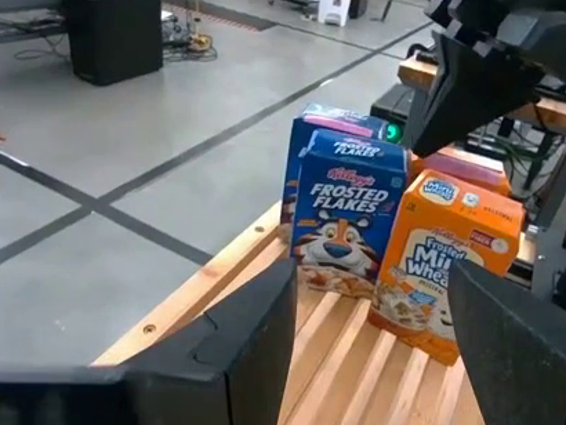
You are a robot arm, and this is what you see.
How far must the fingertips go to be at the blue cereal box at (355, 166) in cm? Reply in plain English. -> Straight-line range from the fingertips to the blue cereal box at (355, 166): 20.4 centimetres.
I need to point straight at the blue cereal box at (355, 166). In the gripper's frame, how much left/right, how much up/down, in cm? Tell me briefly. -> Move the gripper 0.1 centimetres right and 2.7 centimetres down.
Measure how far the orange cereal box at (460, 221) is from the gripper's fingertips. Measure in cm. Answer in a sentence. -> Distance from the claw tips to the orange cereal box at (460, 221) is estimated at 17.6 centimetres.
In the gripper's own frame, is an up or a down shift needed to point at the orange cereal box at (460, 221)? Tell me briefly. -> Shift down.
